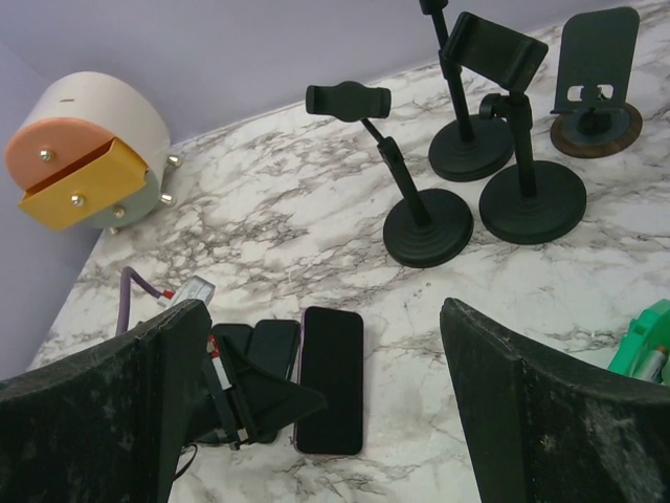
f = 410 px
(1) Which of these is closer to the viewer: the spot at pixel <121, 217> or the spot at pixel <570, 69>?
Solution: the spot at pixel <570, 69>
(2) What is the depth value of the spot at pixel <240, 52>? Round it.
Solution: 0.76 metres
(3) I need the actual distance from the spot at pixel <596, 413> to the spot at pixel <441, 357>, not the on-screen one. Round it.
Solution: 0.38 metres
